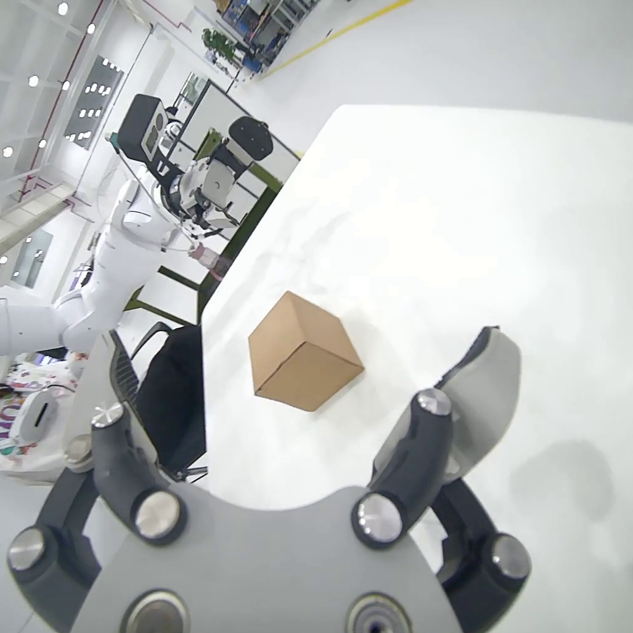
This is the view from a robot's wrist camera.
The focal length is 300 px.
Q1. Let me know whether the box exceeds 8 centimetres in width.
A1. Yes.

